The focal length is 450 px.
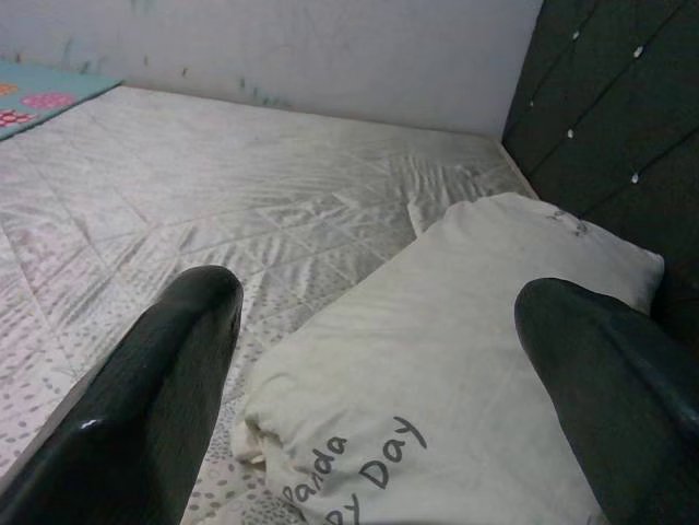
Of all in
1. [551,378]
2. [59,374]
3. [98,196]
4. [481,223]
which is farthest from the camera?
[98,196]

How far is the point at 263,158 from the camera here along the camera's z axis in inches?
41.35

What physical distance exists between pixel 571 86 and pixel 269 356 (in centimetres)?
88.7

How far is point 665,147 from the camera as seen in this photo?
66.1 centimetres

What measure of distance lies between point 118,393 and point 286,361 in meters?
0.378

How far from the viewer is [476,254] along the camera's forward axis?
52.4cm

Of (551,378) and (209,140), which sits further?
(209,140)

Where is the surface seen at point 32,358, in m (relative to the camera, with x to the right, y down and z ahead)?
(-0.366, 0.109, 0.506)

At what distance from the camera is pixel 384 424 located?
0.360 metres

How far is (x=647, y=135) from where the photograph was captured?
27.70 inches

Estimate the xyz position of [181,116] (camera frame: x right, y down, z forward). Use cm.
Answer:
(-46.4, -39.6, 120.6)

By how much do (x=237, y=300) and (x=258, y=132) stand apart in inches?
45.49

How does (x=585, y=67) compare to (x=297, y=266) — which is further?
(x=585, y=67)

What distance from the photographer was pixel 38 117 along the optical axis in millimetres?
1060

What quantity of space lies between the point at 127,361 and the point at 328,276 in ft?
2.109

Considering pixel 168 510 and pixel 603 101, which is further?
pixel 603 101

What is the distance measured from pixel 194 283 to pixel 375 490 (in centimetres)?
31.1

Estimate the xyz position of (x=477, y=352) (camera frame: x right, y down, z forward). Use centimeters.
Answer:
(11.1, 8.0, 39.5)

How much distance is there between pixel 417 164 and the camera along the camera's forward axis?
1.127m

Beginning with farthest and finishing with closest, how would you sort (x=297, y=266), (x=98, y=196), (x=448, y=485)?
1. (x=98, y=196)
2. (x=297, y=266)
3. (x=448, y=485)

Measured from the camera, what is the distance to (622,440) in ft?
0.226

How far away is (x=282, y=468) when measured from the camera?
39.1cm

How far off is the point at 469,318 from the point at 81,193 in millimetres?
751
